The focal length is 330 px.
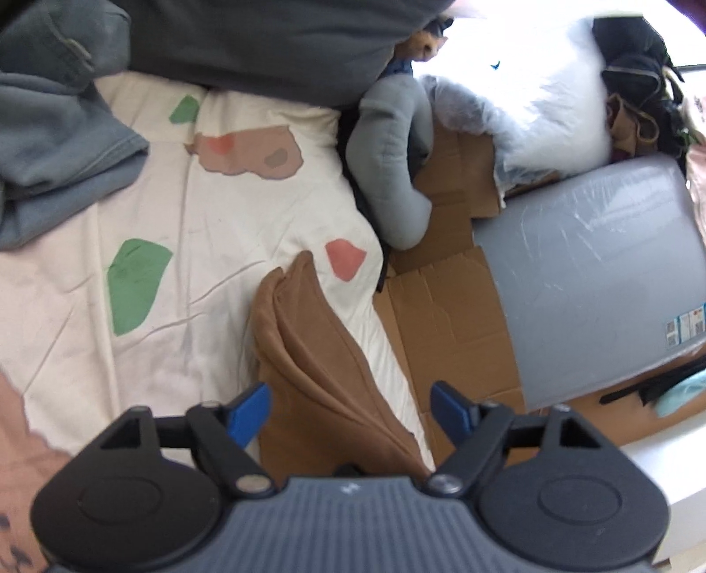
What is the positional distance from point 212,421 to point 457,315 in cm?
59.4

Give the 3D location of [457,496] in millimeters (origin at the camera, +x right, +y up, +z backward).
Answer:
(21, -35, -51)

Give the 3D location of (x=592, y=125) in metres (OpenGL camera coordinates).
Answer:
(0.462, 0.343, -0.401)

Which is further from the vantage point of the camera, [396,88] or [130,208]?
[396,88]

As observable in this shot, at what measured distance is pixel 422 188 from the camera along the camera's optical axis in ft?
1.96

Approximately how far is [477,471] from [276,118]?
1.328ft

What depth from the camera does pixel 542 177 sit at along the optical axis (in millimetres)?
492

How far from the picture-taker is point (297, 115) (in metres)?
0.36

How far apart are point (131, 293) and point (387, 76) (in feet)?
1.50

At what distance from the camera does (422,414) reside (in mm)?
613

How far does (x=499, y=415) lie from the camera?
0.282ft

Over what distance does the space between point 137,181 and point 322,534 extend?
28.3 centimetres

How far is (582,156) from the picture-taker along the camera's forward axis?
1.438 feet

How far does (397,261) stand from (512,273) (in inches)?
9.34

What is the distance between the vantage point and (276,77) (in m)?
0.30

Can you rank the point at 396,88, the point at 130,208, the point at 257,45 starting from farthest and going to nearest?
the point at 396,88, the point at 257,45, the point at 130,208

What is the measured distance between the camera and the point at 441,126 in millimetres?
540

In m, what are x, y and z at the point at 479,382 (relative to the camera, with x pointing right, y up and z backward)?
(0.265, -0.148, -0.599)

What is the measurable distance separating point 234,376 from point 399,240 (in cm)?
35.0

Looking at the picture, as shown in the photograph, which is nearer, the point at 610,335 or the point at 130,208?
the point at 130,208

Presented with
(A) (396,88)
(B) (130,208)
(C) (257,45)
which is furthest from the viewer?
(A) (396,88)

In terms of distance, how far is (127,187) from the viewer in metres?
0.21

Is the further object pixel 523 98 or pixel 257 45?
pixel 523 98
